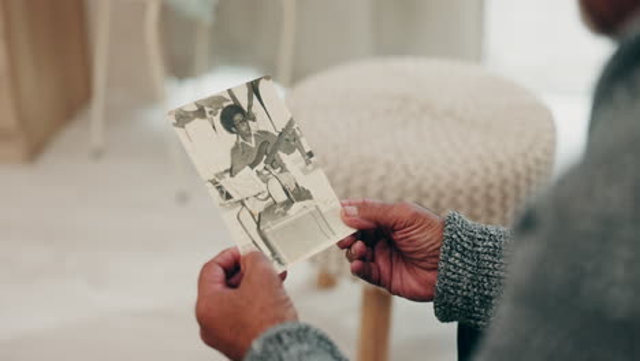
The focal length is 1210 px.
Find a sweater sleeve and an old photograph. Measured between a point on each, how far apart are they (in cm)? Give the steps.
Sweater sleeve: at (469, 271), depth ≈ 109.8 cm
Old photograph: at (261, 172), depth ≈ 112.5 cm
Offset across the image ≈ 21.0 cm
Depth offset = 112.5 − 109.8 = 2.7 cm
Straight-line distance = √(offset across the image² + depth offset²) = √(21.0² + 2.7²) = 21.2 cm
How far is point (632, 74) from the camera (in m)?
0.774
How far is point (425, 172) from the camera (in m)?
1.375
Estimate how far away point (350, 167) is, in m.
1.384
